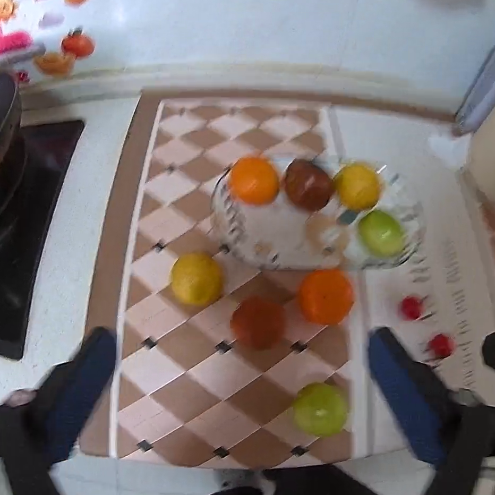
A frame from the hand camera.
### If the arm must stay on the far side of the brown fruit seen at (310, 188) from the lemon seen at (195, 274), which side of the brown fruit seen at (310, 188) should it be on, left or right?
right

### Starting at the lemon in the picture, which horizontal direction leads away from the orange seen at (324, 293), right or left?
left

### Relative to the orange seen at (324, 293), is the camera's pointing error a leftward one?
yes

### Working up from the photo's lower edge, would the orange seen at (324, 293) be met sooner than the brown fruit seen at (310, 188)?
yes

